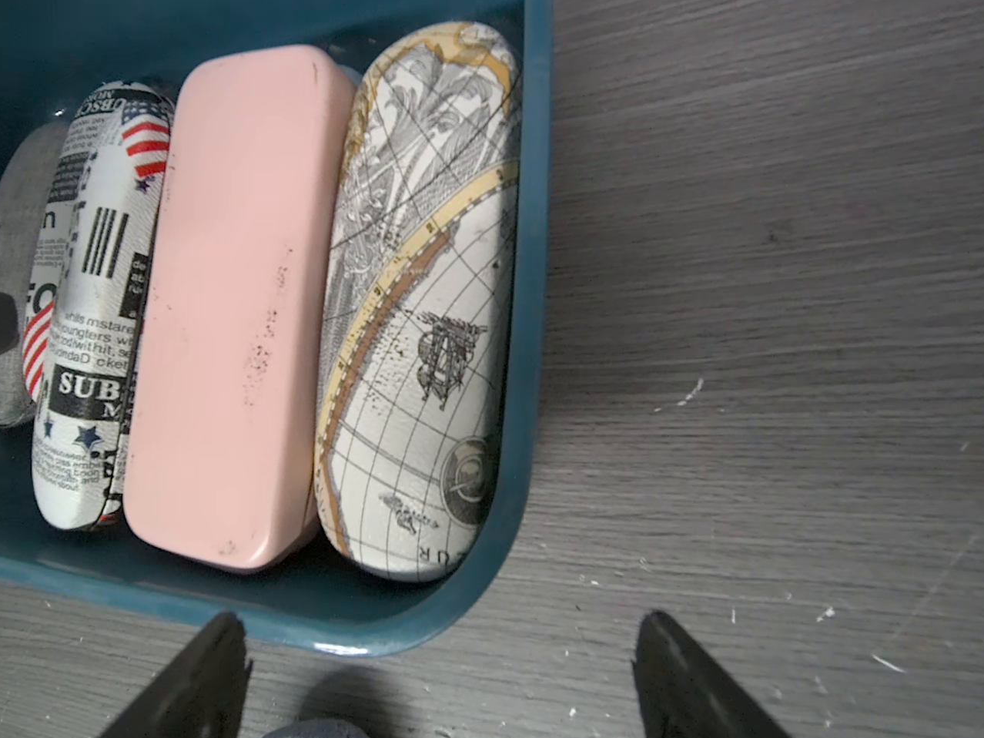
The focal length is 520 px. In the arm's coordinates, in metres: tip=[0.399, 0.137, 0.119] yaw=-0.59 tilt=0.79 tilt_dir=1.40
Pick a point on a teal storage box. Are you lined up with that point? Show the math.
Teal storage box: at (458, 595)
Going straight down, the gripper lands at: (559, 558)
Offset right in the image ≈ -0.011 m
Offset up in the image ≈ 0.000 m
Image right, in the arm's axes = (cos(yaw), sin(yaw)) = (cos(-0.59), sin(-0.59)) = (0.831, -0.556)
Image up, in the arm's axes = (-sin(yaw), cos(yaw)) = (0.556, 0.831)
Move = offset right × image right + offset up × image up = -0.011 × (0.831, -0.556) + 0.000 × (0.556, 0.831) = (-0.009, 0.006) m
Goal = tip + move = (0.399, 0.137) + (-0.009, 0.006) = (0.390, 0.143) m
Length of the move = √((-0.009)² + 0.006²) = 0.011 m
Lined up (within 0.02 m)? 0.011 < 0.02, so yes
